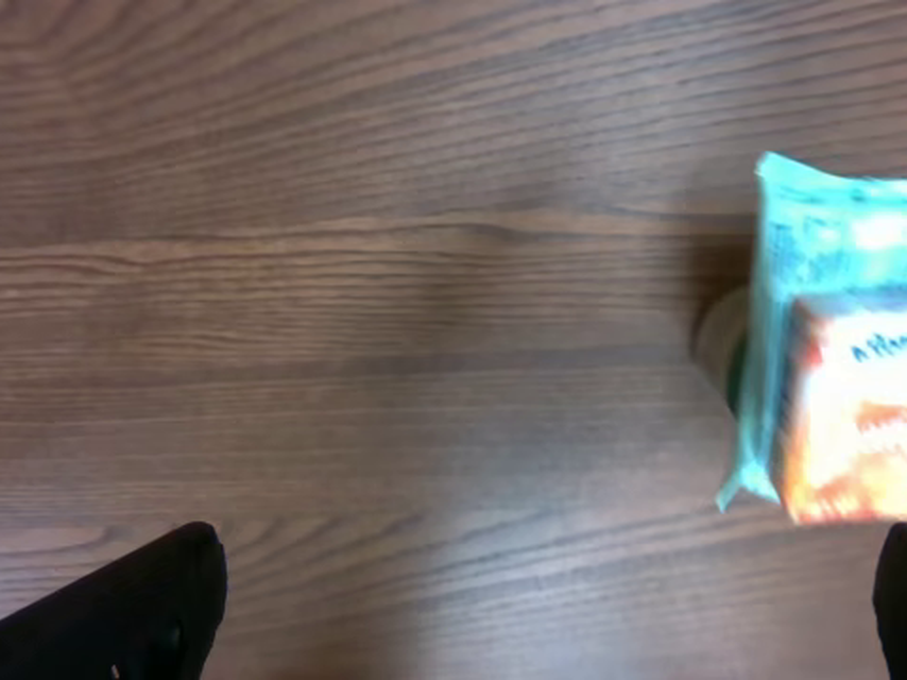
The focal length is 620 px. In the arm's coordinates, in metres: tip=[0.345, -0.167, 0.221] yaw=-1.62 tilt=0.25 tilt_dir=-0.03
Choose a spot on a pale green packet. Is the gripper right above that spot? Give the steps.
Pale green packet: at (855, 235)
Spot straight below the gripper: (541, 318)
Error right in the image: about 0.103 m
Error up in the image: about 0.047 m
Image right, in the arm's axes = (cos(yaw), sin(yaw)) = (cos(-1.62), sin(-1.62)) = (-0.049, -0.999)
Image up, in the arm's axes = (-sin(yaw), cos(yaw)) = (0.999, -0.049)
Move = error right * image right + error up * image up = 0.103 * (-0.049, -0.999) + 0.047 * (0.999, -0.049) = (0.042, -0.105) m
New position = tip + move = (0.345, -0.167) + (0.042, -0.105) = (0.387, -0.272) m
Length of the move = sqrt(0.042^2 + (-0.105)^2) = 0.113 m
Lined up (within 0.02 m)? 0.113 >= 0.02, so no
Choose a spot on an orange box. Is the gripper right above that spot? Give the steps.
Orange box: at (885, 361)
Spot straight below the gripper: (541, 318)
Error right in the image: about 0.106 m
Error up in the image: about 0.009 m (measured parallel to the ground, though from here the point appears below the landing spot)
Image right, in the arm's axes = (cos(yaw), sin(yaw)) = (cos(-1.62), sin(-1.62)) = (-0.049, -0.999)
Image up, in the arm's axes = (-sin(yaw), cos(yaw)) = (0.999, -0.049)
Move = error right * image right + error up * image up = 0.106 * (-0.049, -0.999) + 0.009 * (0.999, -0.049) = (0.004, -0.106) m
New position = tip + move = (0.345, -0.167) + (0.004, -0.106) = (0.349, -0.273) m
Length of the move = sqrt(0.004^2 + (-0.106)^2) = 0.106 m
Lined up (within 0.02 m)? 0.106 >= 0.02, so no
